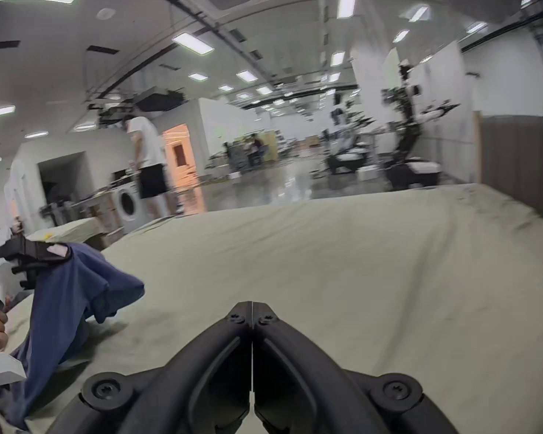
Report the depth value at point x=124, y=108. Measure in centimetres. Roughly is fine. About 544 cm
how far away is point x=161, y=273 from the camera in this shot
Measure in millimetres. About 548 mm
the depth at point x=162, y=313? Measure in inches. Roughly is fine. About 15 in
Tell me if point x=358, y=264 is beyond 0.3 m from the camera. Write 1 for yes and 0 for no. 1
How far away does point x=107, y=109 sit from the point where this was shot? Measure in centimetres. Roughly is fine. About 501 cm
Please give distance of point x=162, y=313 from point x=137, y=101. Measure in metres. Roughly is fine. About 7.36 m
